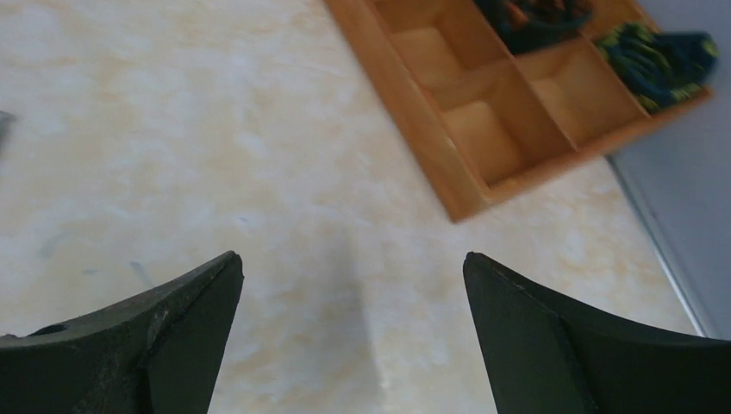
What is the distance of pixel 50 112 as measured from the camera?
243 millimetres

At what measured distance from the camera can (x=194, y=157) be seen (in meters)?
0.251

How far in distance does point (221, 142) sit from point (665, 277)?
358 millimetres

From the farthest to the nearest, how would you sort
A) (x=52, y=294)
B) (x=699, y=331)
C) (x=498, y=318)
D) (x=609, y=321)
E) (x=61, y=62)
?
(x=699, y=331) → (x=61, y=62) → (x=52, y=294) → (x=498, y=318) → (x=609, y=321)

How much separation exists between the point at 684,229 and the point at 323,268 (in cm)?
34.6

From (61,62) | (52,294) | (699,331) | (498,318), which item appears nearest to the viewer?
(498,318)

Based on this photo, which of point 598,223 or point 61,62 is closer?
point 61,62

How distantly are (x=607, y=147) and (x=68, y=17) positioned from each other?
408 millimetres

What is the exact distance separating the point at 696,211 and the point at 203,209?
423 millimetres

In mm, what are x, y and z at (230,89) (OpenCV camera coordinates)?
(-101, -90, 277)

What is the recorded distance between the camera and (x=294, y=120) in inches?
10.94

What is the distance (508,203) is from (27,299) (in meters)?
0.314

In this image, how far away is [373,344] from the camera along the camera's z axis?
231 mm

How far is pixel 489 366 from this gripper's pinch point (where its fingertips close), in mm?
61

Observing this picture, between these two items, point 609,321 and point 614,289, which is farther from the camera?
point 614,289

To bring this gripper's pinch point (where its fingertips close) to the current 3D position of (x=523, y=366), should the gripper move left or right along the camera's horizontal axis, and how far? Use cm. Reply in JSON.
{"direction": "right", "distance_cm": 4.6}

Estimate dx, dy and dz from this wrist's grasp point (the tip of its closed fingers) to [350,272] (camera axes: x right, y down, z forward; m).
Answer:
(-0.006, 0.021, 0.096)

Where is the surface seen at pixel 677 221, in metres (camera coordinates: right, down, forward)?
(0.299, 0.011, 0.353)

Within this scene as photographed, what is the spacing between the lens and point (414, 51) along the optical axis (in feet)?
1.057

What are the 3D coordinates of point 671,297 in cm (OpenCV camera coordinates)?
(24.0, 6.9, 28.9)

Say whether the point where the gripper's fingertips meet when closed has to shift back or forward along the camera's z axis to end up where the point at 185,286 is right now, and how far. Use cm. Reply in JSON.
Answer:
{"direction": "back", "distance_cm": 4.6}

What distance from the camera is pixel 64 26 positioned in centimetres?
26.8

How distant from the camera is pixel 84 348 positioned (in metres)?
0.063

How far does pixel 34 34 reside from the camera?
0.856 feet

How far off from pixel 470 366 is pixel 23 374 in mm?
232

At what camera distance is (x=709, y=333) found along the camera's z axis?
31.0 centimetres

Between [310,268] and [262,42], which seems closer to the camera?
[310,268]
